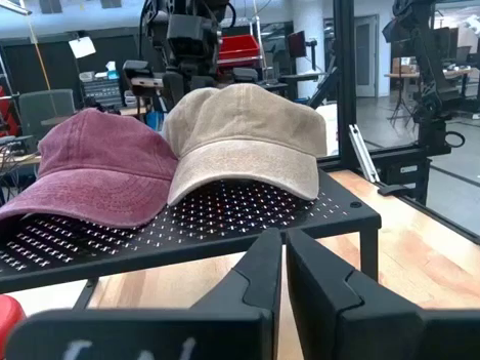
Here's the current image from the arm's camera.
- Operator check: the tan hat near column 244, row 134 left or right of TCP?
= left
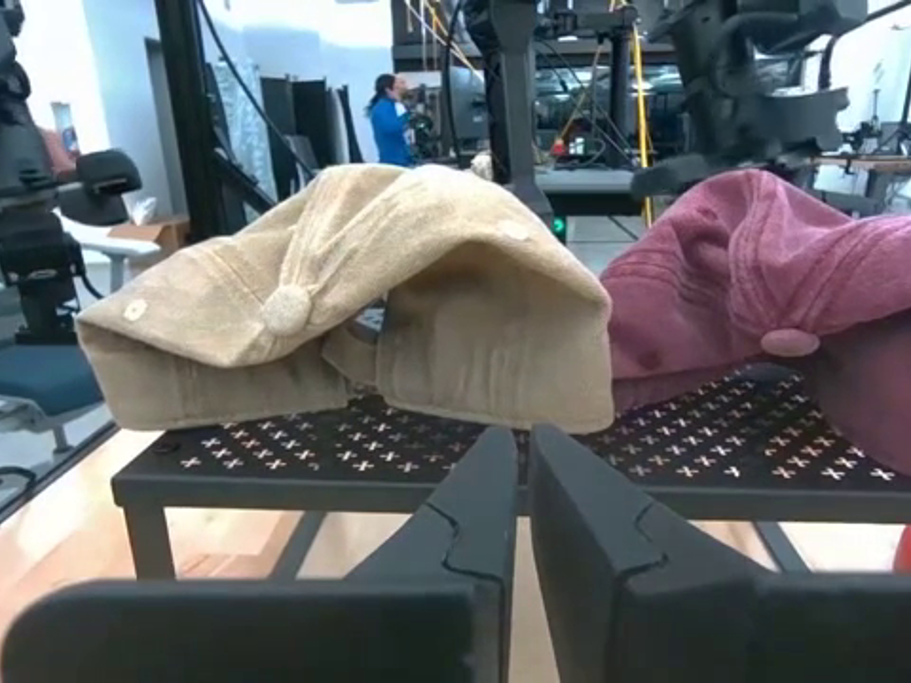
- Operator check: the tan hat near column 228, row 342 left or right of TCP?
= left
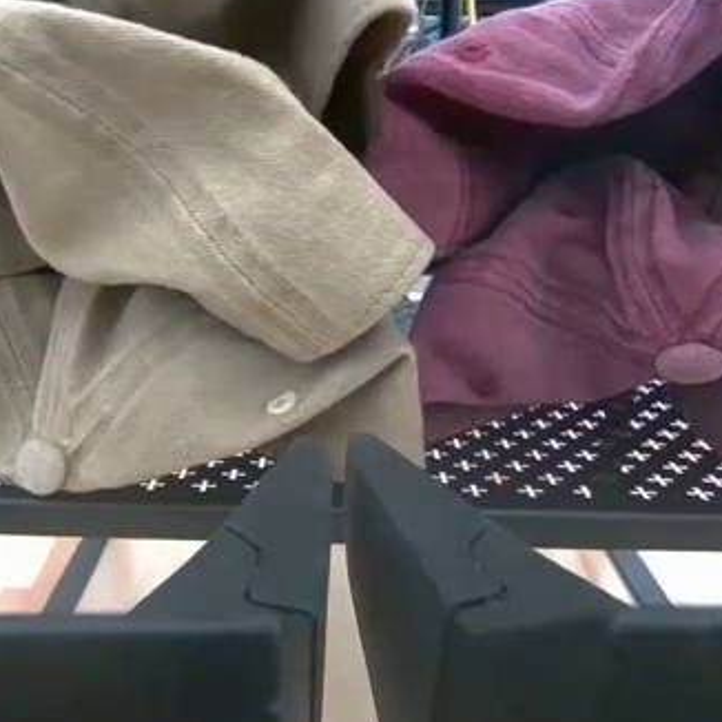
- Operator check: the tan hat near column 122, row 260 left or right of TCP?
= left
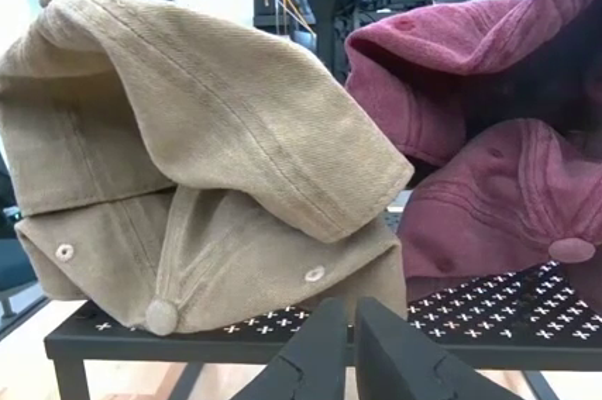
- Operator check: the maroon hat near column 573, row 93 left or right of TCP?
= right
